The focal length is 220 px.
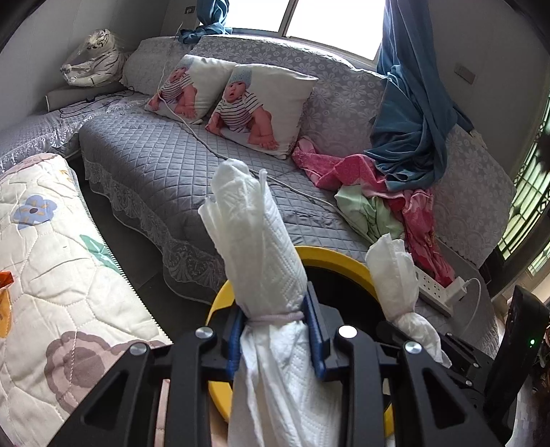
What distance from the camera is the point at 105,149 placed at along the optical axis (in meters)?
0.58

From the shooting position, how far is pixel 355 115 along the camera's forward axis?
2.553ft

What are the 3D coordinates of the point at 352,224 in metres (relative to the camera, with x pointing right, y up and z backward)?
(0.206, -0.001, -0.561)

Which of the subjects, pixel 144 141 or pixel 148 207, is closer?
pixel 148 207

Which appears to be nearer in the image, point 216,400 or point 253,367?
point 253,367

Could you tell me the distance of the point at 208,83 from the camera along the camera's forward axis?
2.756ft

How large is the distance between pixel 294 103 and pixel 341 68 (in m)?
0.33

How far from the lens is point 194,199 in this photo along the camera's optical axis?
0.48 m

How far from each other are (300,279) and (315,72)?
101.2 cm

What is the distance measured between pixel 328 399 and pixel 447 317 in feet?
1.87

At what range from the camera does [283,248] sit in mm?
109

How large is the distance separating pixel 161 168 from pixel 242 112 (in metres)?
0.41

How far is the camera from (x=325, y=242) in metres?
0.48

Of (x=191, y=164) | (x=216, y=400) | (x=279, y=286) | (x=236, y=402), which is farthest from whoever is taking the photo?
(x=191, y=164)

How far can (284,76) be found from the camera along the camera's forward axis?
2.368 feet

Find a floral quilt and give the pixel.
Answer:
[58, 262]

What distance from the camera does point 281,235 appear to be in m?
0.11

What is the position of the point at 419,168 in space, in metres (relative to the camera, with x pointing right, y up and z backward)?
(0.524, 0.209, -0.663)
